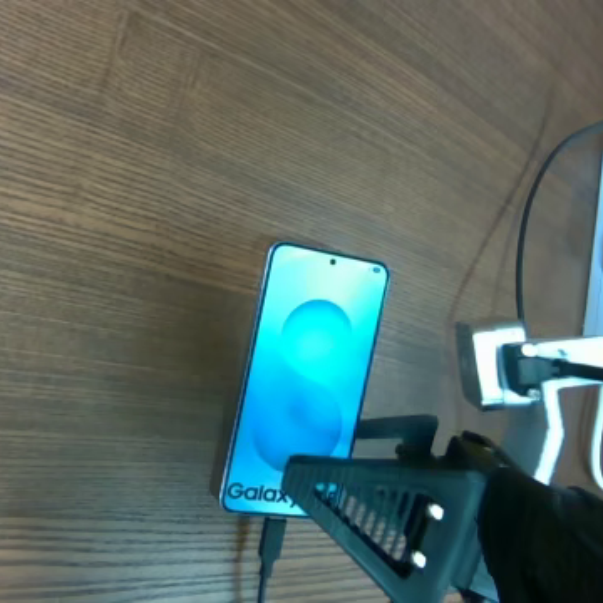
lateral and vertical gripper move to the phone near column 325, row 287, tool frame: 56 mm right, 50 mm down
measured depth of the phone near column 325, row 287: 295 mm
